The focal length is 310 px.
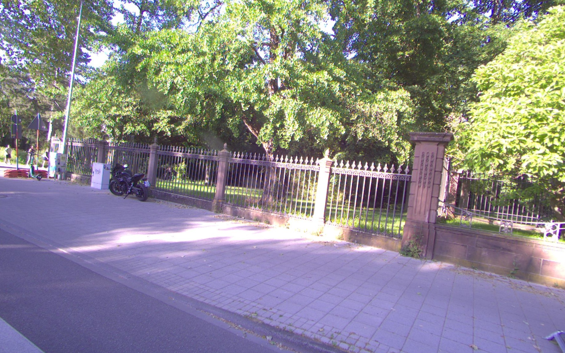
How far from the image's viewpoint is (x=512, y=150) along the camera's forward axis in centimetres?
509

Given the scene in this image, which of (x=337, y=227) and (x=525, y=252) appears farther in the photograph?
(x=337, y=227)

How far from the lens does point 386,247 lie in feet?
24.2

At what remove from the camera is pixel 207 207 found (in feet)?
34.7

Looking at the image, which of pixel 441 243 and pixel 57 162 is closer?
pixel 441 243

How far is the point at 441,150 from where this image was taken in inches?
270

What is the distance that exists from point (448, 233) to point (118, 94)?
57.6 ft

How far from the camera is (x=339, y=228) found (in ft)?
26.4

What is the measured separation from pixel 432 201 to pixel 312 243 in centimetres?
284

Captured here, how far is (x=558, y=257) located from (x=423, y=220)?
2.41 metres

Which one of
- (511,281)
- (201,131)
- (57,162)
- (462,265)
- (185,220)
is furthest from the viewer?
(201,131)

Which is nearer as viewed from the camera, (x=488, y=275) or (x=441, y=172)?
(x=488, y=275)

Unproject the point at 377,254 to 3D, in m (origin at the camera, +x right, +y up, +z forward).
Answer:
(2.10, -1.67, 6.80)

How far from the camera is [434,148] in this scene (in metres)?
6.90

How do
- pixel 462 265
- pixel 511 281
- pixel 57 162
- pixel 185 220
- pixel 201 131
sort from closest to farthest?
pixel 511 281
pixel 462 265
pixel 185 220
pixel 57 162
pixel 201 131

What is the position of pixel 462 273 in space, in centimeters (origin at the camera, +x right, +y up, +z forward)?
(349, -182, 592)

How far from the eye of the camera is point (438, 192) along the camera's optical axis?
6810mm

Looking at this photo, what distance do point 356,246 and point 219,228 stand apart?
3.43m

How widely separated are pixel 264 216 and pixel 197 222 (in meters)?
1.94

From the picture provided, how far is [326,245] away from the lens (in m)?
7.38

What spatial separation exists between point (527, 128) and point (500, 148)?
0.47m

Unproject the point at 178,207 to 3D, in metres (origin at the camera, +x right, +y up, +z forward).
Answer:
(-3.46, -1.00, 10.53)

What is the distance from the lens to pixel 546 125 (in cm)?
492
